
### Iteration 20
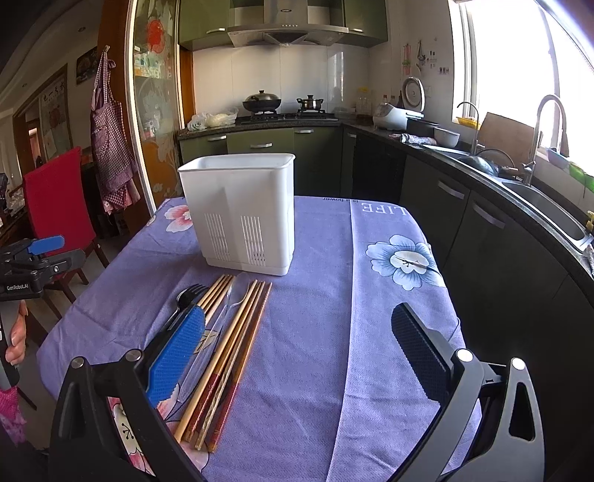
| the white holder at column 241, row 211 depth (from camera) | 26.5cm |
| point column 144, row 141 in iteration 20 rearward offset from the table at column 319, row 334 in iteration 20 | 78.2cm |

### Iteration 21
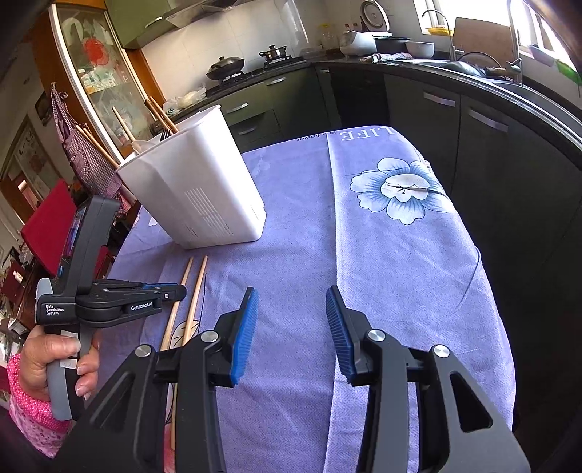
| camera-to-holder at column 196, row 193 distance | 21.7cm |
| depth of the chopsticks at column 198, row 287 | 24.9cm |

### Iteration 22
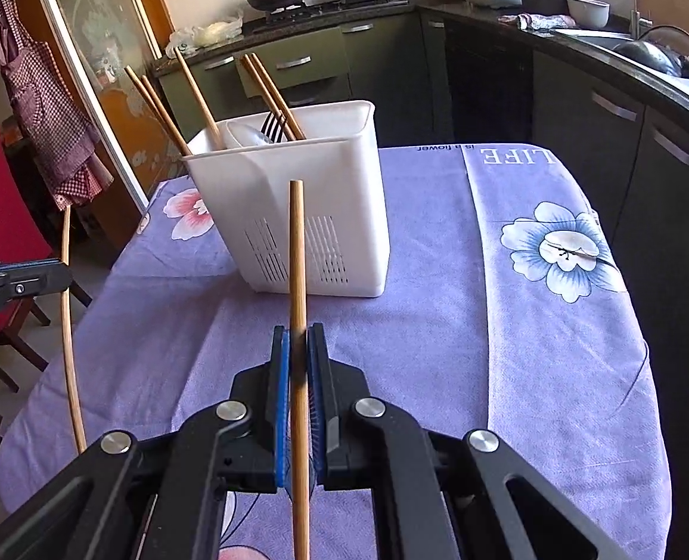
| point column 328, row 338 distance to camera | 30.4cm |
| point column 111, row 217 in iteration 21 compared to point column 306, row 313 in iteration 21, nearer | point column 111, row 217 in iteration 21 |
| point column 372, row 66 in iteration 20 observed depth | 165.4cm |
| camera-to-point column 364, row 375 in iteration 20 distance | 19.6cm |
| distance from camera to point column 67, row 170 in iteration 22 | 97.6cm |
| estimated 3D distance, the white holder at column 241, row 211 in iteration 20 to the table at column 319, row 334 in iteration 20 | 16.8cm |
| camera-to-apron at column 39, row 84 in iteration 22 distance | 76.7cm |
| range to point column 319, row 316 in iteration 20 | 26.4cm |
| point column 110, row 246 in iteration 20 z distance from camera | 164.1cm |
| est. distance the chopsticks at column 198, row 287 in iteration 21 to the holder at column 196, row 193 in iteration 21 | 11.2cm |
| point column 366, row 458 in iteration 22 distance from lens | 7.5cm |
